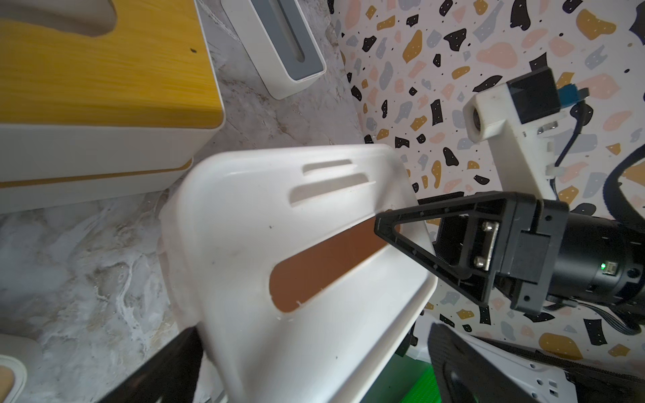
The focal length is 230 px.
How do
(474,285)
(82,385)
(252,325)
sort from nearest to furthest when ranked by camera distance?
(252,325) → (474,285) → (82,385)

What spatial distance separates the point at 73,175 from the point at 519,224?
29.8 centimetres

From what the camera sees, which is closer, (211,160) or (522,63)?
(211,160)

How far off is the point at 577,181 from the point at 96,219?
2.457 feet

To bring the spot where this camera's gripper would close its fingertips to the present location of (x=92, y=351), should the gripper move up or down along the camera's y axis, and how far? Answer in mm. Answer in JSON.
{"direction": "down", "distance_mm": 83}

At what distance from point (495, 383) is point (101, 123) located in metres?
0.194

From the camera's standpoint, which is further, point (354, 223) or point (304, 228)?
point (354, 223)

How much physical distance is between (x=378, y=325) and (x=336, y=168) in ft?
0.325

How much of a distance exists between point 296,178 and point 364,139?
60.5cm

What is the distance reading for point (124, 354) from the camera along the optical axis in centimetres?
24.3

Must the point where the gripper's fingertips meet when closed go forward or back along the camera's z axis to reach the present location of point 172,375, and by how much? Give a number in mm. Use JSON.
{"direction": "back", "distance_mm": 21}

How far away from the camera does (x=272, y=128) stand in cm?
41.8

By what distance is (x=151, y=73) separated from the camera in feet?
0.428

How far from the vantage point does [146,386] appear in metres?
0.065

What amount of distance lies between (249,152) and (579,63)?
0.597 metres

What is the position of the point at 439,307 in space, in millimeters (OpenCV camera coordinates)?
(355, 268, 666)

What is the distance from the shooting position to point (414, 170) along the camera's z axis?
61.4cm

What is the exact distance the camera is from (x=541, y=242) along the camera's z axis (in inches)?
5.13

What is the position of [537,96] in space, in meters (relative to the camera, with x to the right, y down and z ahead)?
(0.145, -0.071, 0.150)

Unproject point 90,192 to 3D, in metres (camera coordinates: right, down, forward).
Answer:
(-0.216, -0.016, 0.214)

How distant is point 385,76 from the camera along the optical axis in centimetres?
59.6

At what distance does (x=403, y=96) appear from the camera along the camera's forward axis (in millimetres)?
582

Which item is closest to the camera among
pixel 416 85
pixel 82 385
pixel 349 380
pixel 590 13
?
pixel 349 380

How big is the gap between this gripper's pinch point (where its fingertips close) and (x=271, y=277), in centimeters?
3.2

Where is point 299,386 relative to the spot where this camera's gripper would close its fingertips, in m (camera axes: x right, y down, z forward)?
(-0.009, 0.022, 0.004)

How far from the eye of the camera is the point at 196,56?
0.493ft

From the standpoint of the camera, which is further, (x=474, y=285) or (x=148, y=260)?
(x=148, y=260)
